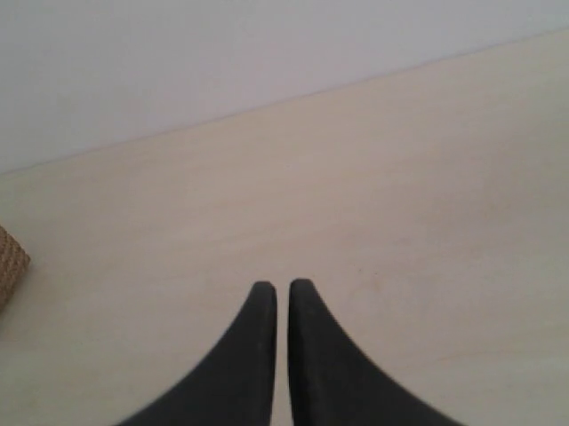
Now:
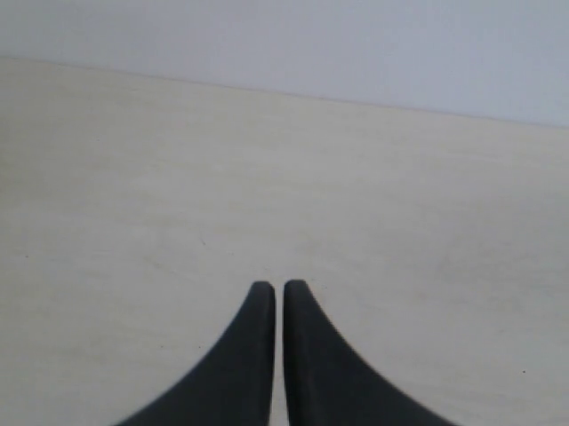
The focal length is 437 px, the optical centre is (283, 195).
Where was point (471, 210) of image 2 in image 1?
[499, 144]
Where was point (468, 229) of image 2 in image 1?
[501, 165]
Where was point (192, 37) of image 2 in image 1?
[179, 86]
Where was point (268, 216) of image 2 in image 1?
[299, 225]
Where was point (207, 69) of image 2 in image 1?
[204, 109]
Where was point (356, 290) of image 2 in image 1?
[405, 266]
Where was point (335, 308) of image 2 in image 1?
[389, 291]
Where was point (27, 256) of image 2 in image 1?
[97, 340]
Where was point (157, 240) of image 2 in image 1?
[205, 284]
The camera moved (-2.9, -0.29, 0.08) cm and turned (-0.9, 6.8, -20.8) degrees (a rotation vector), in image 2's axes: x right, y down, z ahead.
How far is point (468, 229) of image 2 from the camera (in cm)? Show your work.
In image 1: (501, 165)
Lens distortion: small
Corrected for the turn = (501, 165) rotated by (0.9, -6.8, 20.8) degrees = (438, 226)
Parallax in x = 438 - 468 = -30 px
Pixels from centre = 438 - 283 = 155 px
Depth = (focal length × move right - pixels from centre × move ahead) / parallax = (437 × (-2.9) - 155 × 0.08) / (-30) = (-1267.3 - 12.4) / (-30) = -1279.7 / (-30) = 42.7 cm
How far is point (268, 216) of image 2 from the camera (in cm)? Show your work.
In image 1: (299, 225)
Lens distortion: small
Corrected for the turn = (299, 225) rotated by (0.9, -6.8, 20.8) degrees = (238, 213)
Parallax in x = 238 - 268 = -30 px
Pixels from centre = 238 - 283 = -45 px
Depth = (focal length × move right - pixels from centre × move ahead) / parallax = (437 × (-2.9) - (-45) × 0.08) / (-30) = (-1267.3 - (-3.6)) / (-30) = -1263.7 / (-30) = 42.1 cm
